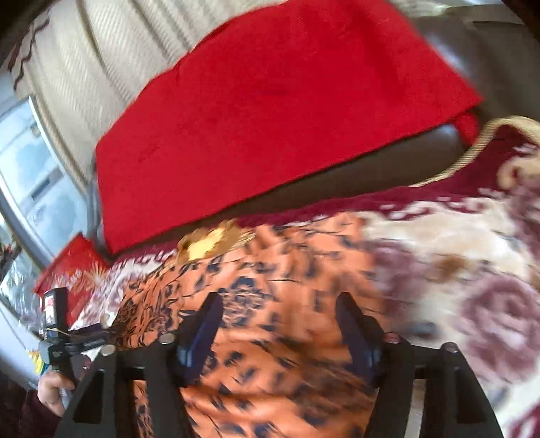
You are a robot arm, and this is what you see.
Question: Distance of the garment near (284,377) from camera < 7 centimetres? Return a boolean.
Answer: False

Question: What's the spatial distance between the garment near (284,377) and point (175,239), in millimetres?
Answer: Just about 530 millimetres.

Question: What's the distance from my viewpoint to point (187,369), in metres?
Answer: Around 0.062 metres.

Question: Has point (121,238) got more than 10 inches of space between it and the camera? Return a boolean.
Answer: True

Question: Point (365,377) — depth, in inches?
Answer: I'd estimate 2.3 inches.

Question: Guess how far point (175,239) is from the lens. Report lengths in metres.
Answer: Somewhere near 0.587 metres.

